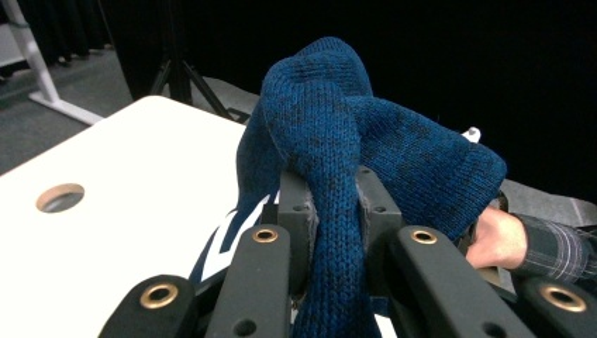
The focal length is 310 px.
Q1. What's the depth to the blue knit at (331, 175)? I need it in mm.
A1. The blue knit at (331, 175) sits about 91 millimetres away.

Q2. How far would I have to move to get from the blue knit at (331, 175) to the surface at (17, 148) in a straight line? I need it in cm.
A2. The distance is about 173.7 centimetres.

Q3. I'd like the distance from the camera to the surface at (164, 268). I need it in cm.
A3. Maybe 31.6 centimetres.

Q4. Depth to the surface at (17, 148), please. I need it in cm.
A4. Its depth is about 131.5 centimetres.

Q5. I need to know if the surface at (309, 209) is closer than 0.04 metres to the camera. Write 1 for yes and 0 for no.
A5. 0

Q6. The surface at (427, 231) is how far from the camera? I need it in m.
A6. It's 0.075 metres away.

